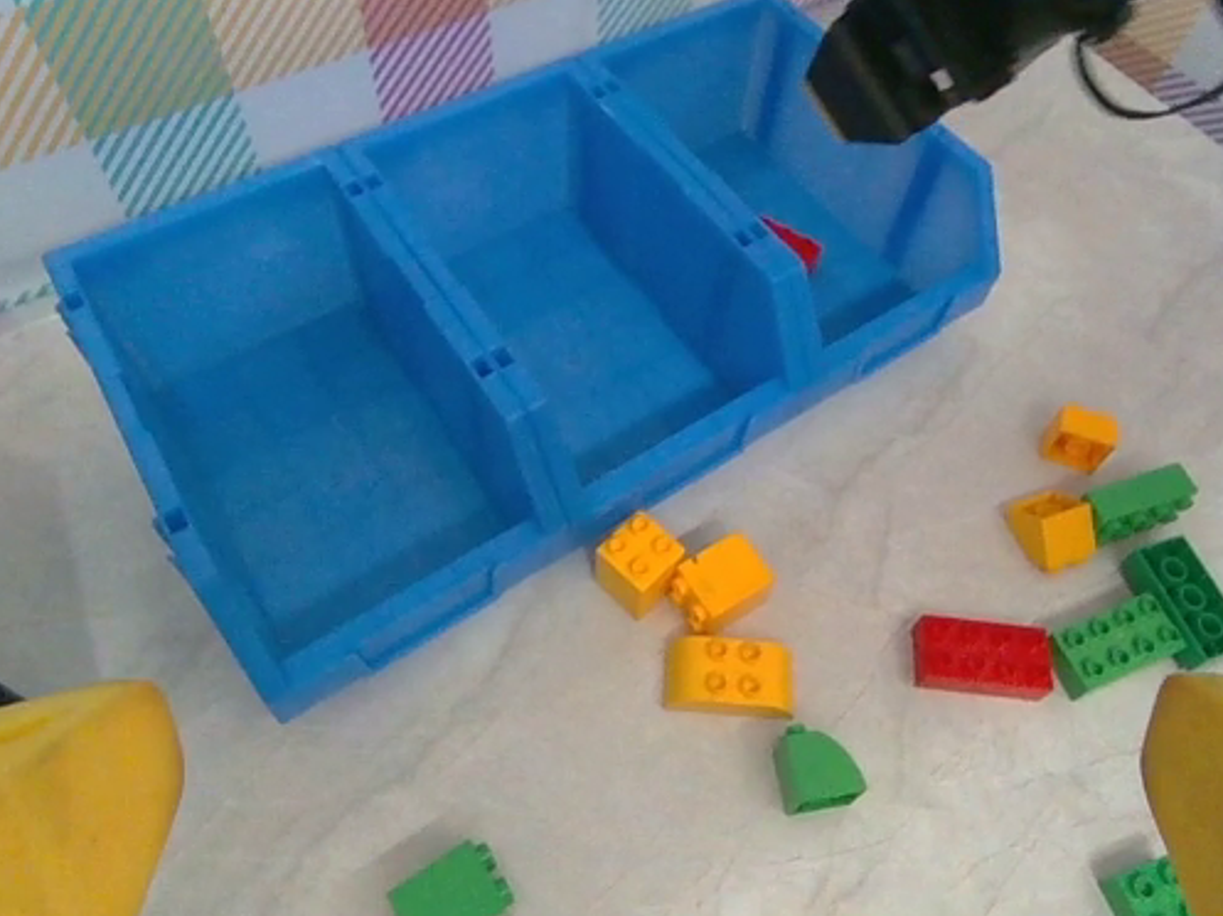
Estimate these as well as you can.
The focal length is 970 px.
(1) If a hook dragged the blue tray near (409, 360) horizontally until it reached the nearer side edge of the picture, would it move left or right?
Solution: Left.
(2) If the robot shifts sideways to the camera's right, does it go toward or away from the blue tray near (409, 360)?
Solution: Away from.
(3) Which of the yellow lego near (722, 675) or the green lego near (1165, 570) does not have the other one to its left, from the camera's view?
Solution: The yellow lego.
(4) If the arms must not cross, with one working from the image's left and the other from its right, which object goes to the right arm, the green lego near (1165, 570) or the yellow lego near (722, 675)?
Solution: The green lego.
